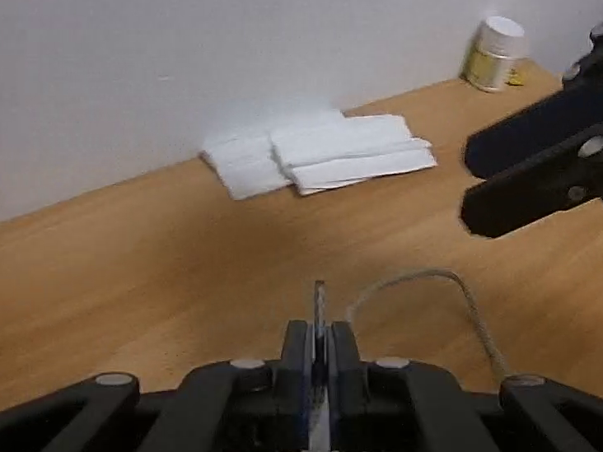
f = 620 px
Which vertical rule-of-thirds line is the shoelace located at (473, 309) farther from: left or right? Left.
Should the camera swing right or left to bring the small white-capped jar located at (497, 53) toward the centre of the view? Right.
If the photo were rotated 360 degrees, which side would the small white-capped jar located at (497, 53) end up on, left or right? Right.
